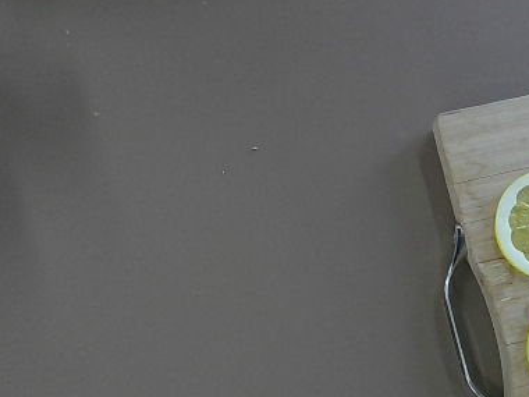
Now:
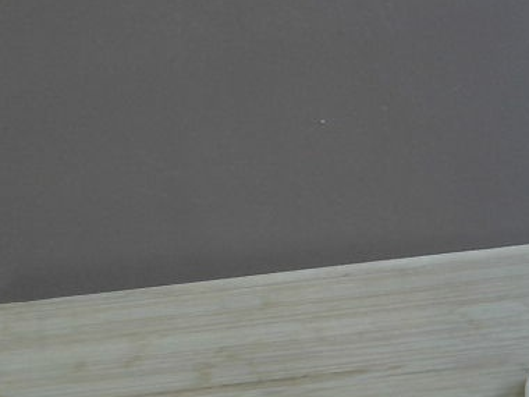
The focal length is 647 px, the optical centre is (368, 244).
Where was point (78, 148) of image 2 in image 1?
[473, 17]
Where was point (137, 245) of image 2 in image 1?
[524, 74]
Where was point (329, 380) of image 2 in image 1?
out of view
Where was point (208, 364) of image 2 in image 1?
out of view
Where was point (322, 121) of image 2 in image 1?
out of view
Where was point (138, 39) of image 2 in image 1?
out of view
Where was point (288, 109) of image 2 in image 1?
out of view
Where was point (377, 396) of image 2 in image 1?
out of view
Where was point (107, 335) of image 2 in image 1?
out of view
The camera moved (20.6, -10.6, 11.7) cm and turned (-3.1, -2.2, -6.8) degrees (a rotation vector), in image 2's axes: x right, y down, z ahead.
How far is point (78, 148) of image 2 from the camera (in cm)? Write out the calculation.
In image 1: (473, 17)
Lens distortion: small
Without the rotation = (473, 17) rotated by (3.1, 2.2, 6.8) degrees = (530, -9)
Shift in x = 530 - 78 = 452 px
Pixels from centre = 530 - 368 = 162 px
Depth = (focal length · move right - pixels from centre · move ahead) / shift = (647 · 20.6 - 162 · 11.7) / 452 = (13328.2 - 1895.4) / 452 = 11432.8 / 452 = 25.3 cm
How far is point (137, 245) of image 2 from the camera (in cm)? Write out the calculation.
In image 1: (524, 74)
Lens distortion: small
Without the rotation = (524, 74) rotated by (3.1, 2.2, 6.8) degrees = (575, 56)
Shift in x = 575 - 137 = 438 px
Pixels from centre = 575 - 368 = 207 px
Depth = (focal length · move right - pixels from centre · move ahead) / shift = (647 · 20.6 - 207 · 11.7) / 438 = (13328.2 - 2421.9) / 438 = 10906.3 / 438 = 24.9 cm
